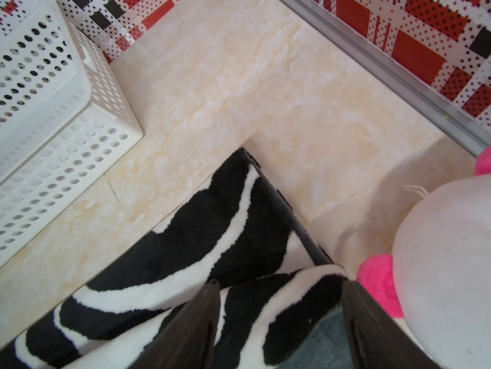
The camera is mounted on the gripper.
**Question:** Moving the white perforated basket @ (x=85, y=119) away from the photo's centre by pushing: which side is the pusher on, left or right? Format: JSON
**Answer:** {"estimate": "right"}

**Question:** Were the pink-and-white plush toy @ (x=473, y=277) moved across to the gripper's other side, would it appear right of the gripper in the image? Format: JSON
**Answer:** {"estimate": "no"}

